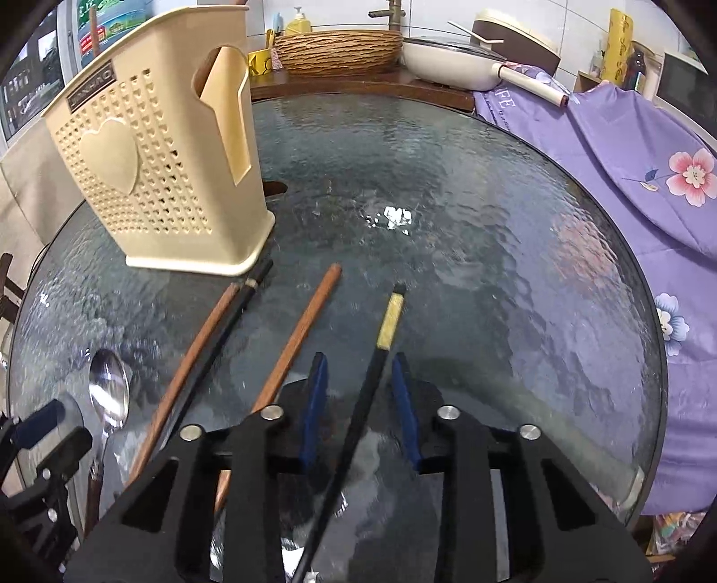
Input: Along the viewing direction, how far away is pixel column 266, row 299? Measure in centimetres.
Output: 15.5 cm
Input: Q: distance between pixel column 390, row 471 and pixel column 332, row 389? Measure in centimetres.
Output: 4.8 cm
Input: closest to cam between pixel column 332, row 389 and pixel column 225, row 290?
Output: pixel column 332, row 389
